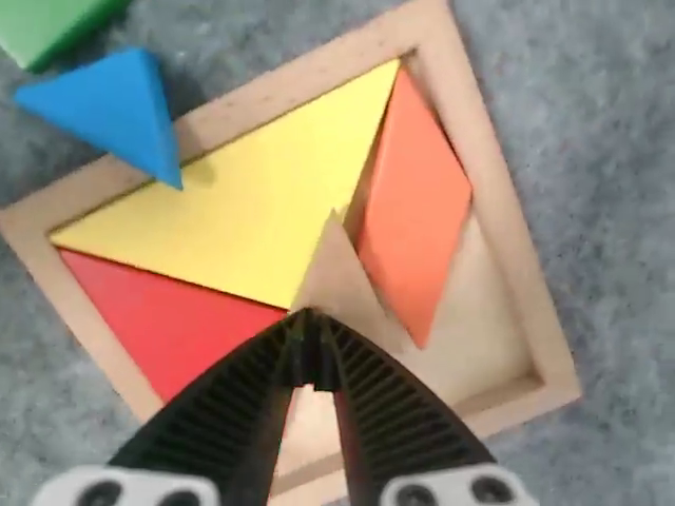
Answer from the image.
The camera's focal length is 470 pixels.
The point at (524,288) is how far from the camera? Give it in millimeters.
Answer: about 133 millimetres
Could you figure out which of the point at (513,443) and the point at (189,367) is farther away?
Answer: the point at (513,443)
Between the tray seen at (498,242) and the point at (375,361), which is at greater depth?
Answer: the tray seen at (498,242)
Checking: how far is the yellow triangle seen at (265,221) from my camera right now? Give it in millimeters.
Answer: about 120 millimetres
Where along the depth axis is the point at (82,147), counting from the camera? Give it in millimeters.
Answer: about 119 millimetres
